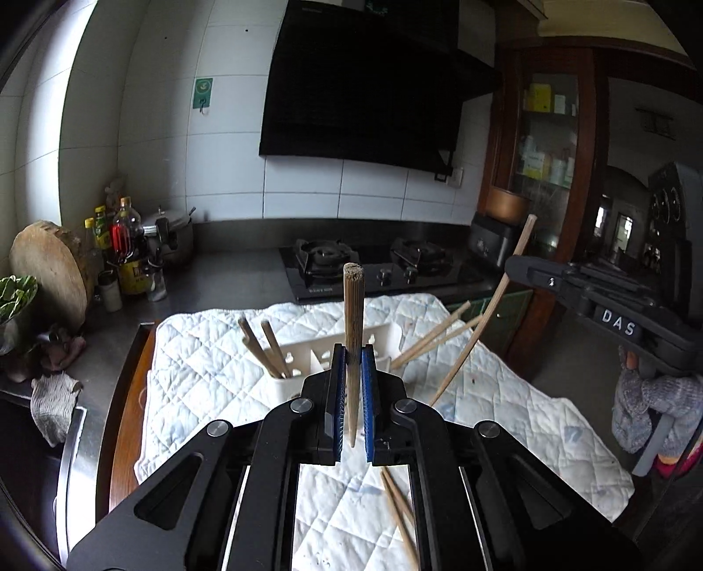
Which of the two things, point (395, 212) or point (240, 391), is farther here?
point (395, 212)

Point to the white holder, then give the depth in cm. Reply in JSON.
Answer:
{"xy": [298, 365], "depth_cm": 33.6}

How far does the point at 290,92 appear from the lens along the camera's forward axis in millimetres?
782

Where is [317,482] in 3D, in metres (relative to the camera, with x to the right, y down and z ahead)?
(-0.047, 0.254, 0.277)

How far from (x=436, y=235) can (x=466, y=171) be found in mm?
405

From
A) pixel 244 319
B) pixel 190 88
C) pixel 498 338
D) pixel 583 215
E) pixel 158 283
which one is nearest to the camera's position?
pixel 244 319

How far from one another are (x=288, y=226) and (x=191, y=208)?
1.383 feet

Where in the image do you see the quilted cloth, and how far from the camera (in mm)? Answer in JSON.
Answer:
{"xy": [198, 351], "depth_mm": 460}

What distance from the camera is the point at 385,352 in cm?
39.3

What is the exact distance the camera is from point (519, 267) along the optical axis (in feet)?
0.53

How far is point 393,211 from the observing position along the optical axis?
125.7 cm

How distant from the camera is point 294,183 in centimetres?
103.4

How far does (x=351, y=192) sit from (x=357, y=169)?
10.6cm

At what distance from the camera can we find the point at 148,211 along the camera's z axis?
831mm

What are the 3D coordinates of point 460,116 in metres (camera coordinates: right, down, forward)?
(0.503, -0.798, 1.041)

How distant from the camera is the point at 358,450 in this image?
0.33 m

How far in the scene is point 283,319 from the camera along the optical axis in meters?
0.60

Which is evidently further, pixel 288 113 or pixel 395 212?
pixel 395 212

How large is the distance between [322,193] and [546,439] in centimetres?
111.8
